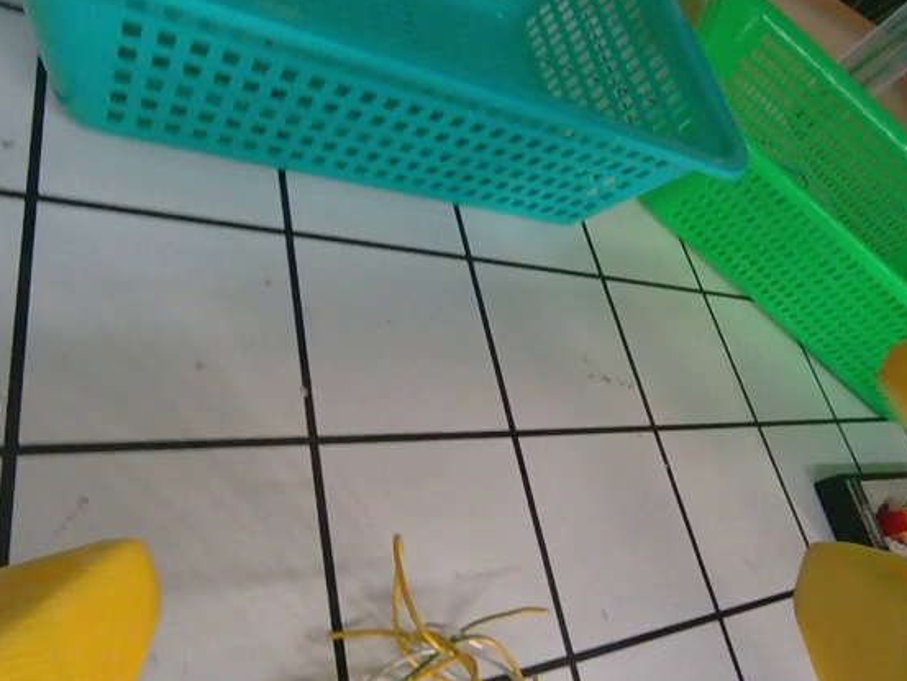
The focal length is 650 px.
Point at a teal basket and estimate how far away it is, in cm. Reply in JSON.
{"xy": [269, 46], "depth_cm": 22.2}
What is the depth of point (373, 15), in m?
0.406
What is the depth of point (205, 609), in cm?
21.0
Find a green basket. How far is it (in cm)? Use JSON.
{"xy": [847, 230], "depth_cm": 38.8}
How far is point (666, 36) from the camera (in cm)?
38.9
